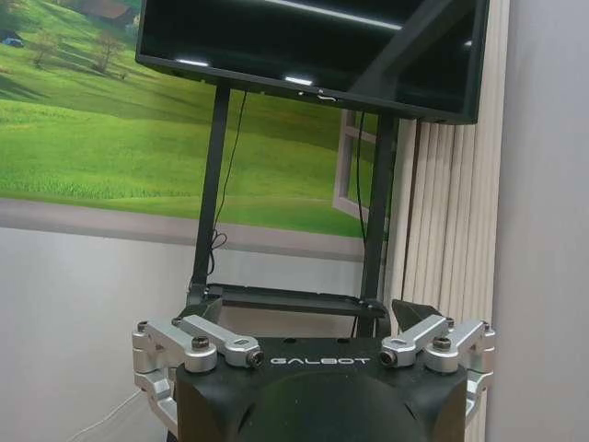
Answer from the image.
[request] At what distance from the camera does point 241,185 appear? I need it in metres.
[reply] 1.169 metres
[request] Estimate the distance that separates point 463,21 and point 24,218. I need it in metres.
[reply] 1.400 metres
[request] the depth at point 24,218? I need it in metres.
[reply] 1.037 metres
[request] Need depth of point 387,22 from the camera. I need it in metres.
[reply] 1.000 metres
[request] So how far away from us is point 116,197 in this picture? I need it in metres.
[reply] 1.089 metres
